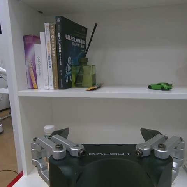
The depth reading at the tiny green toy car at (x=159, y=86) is 0.500 m.
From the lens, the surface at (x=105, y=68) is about 0.713 m away.
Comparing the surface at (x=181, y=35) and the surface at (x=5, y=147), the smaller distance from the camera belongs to the surface at (x=181, y=35).
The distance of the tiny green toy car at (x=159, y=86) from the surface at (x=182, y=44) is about 0.264 m.
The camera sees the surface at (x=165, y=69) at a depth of 0.652 m.
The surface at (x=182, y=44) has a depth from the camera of 0.621 m.
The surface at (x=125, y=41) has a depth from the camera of 0.673 m.
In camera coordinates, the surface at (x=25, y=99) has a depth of 0.606 m.
